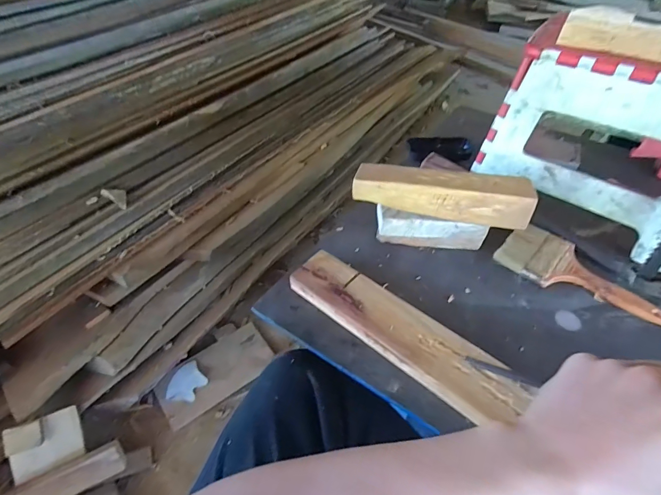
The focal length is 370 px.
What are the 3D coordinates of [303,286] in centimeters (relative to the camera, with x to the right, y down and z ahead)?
(-3.2, 4.6, 43.7)

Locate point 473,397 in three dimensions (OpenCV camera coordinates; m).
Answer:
(0.132, 0.139, 0.344)

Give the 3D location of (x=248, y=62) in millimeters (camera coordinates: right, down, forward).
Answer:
(-291, -659, 1321)

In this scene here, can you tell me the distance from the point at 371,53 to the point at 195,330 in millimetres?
1472

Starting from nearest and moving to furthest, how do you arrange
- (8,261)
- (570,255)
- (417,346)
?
(417,346) < (570,255) < (8,261)

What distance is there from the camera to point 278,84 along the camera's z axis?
4.538ft

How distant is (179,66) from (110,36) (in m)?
0.20

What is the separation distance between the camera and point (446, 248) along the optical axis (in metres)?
0.50

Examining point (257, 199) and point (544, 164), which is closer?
point (544, 164)

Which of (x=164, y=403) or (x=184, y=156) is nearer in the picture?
(x=164, y=403)

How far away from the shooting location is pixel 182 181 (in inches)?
46.52

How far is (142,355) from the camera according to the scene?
1.05m

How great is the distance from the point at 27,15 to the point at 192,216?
63.1 cm

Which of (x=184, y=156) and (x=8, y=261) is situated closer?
(x=8, y=261)

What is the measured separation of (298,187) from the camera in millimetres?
1420

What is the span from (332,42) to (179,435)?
156.1 centimetres

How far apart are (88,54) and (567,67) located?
124.4 cm

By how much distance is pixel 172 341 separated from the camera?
3.637 ft

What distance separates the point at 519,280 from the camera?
1.502 ft

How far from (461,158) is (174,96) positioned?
3.138ft

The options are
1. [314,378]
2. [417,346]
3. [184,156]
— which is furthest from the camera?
[184,156]

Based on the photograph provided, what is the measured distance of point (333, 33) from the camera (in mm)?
1574

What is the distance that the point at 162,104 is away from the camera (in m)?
1.16
